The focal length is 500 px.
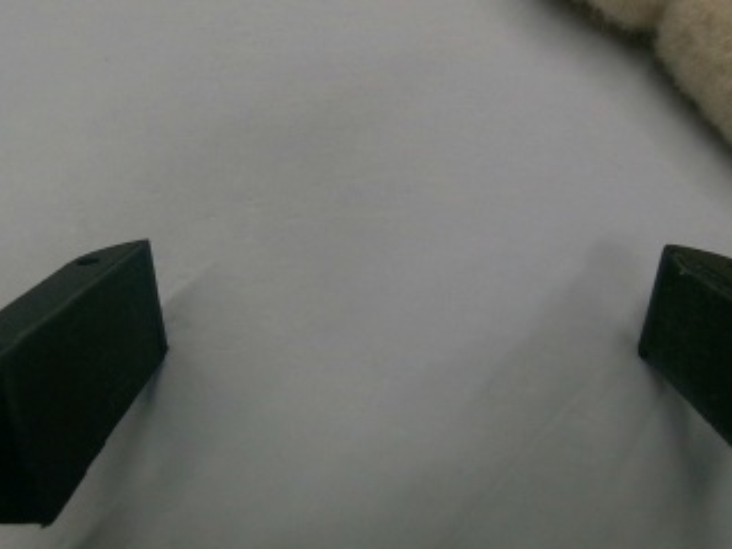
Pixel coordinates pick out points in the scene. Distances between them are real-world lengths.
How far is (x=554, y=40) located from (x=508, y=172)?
0.05 m

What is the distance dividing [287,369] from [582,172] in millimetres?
81

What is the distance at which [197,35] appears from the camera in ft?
0.43

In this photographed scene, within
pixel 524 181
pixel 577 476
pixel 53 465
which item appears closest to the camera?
pixel 53 465

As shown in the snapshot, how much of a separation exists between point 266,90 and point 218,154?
0.071 feet

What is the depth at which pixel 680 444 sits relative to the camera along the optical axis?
3.60 inches

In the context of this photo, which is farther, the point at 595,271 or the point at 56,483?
the point at 595,271

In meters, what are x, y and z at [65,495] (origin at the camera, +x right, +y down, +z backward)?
(-0.039, 0.028, -0.064)

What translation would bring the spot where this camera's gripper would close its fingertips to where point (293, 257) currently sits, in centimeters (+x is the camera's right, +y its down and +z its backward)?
(-2.6, -0.6, 0.6)

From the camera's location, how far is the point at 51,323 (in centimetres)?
6.2

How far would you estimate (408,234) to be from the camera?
10.8cm

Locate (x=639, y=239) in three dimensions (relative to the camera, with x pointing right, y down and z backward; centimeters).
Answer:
(6.1, -0.8, -10.9)

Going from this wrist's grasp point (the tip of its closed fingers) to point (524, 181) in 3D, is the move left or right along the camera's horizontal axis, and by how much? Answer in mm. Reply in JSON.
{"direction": "right", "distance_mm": 26}

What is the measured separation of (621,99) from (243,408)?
0.382ft

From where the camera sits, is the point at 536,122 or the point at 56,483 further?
the point at 536,122

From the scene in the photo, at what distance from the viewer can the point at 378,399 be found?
0.09m

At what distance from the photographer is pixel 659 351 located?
0.09m

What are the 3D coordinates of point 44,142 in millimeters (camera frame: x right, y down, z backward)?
(-75, -31, -116)

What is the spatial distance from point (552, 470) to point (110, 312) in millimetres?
79

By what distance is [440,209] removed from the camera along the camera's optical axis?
0.364 ft

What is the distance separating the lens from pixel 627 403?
94 millimetres

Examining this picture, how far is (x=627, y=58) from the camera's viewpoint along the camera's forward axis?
131mm

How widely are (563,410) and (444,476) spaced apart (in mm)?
26

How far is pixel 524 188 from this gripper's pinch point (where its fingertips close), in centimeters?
3.4

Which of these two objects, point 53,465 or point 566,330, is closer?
point 53,465

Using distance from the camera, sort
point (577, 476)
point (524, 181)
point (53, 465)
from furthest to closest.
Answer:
1. point (524, 181)
2. point (577, 476)
3. point (53, 465)

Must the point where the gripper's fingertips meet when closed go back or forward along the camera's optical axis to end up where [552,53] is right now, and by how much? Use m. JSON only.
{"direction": "forward", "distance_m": 0.019}
